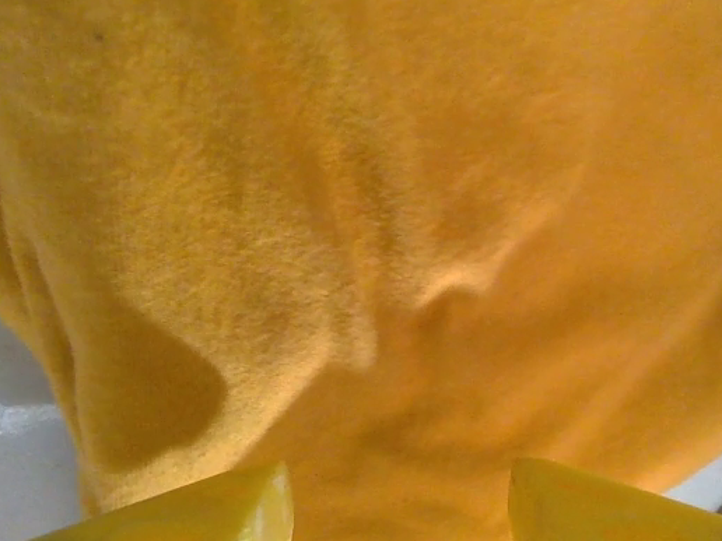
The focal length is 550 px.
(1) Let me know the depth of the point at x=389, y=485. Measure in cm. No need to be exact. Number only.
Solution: 13
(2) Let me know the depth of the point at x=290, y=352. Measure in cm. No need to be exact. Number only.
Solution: 10
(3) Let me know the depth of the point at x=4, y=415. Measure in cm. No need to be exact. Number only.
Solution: 10
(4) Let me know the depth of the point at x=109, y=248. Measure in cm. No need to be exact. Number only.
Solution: 8
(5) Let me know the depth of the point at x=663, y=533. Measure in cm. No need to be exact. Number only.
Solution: 7
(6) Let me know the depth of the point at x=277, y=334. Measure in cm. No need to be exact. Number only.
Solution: 10
